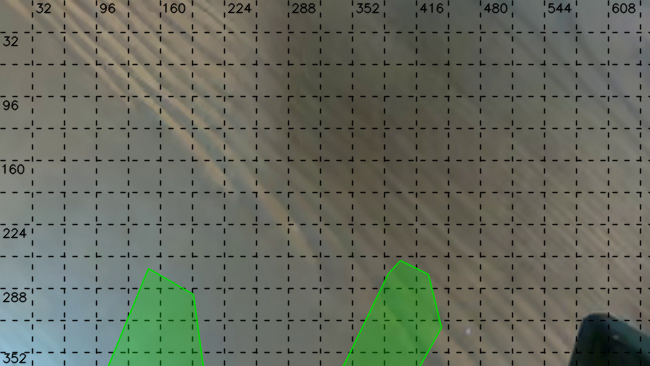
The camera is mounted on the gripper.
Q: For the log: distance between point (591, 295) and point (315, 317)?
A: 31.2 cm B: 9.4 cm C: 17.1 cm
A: C: 17.1 cm
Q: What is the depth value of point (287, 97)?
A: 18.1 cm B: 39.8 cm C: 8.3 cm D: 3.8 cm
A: B: 39.8 cm
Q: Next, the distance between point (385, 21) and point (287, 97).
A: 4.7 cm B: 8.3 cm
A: B: 8.3 cm
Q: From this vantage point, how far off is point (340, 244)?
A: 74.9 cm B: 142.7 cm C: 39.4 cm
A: C: 39.4 cm
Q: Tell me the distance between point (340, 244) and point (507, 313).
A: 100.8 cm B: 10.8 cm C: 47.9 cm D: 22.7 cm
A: B: 10.8 cm
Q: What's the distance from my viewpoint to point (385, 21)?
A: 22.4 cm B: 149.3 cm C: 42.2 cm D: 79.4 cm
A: C: 42.2 cm
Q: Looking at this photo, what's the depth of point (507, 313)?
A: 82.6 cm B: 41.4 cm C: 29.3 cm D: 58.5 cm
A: B: 41.4 cm
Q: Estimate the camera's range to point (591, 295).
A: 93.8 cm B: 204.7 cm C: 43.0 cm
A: C: 43.0 cm
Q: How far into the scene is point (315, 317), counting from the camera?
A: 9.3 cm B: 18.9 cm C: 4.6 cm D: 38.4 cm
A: D: 38.4 cm
